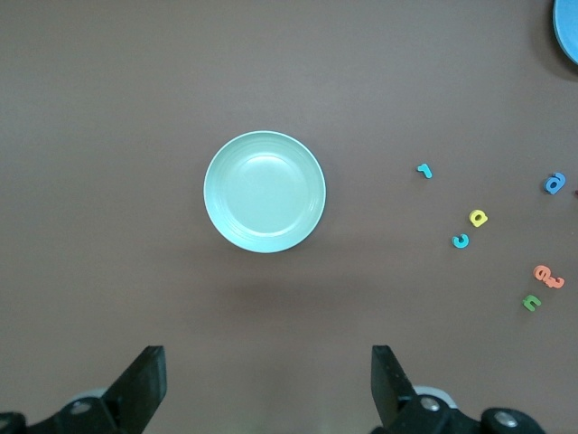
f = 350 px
<question>What is the forward (approach-axis) distance from the jaw tips to the green plate at pixel (x=264, y=178)?
[1] 0.211 m
[2] 0.429 m</question>
<answer>2</answer>
<question>the move, not forward, that aims the claw at the green plate at pixel (x=264, y=178)?
[1] left by 0.037 m and up by 0.095 m
[2] right by 0.037 m and up by 0.095 m
[3] right by 0.037 m and down by 0.095 m
[4] left by 0.037 m and down by 0.095 m</question>
<answer>1</answer>
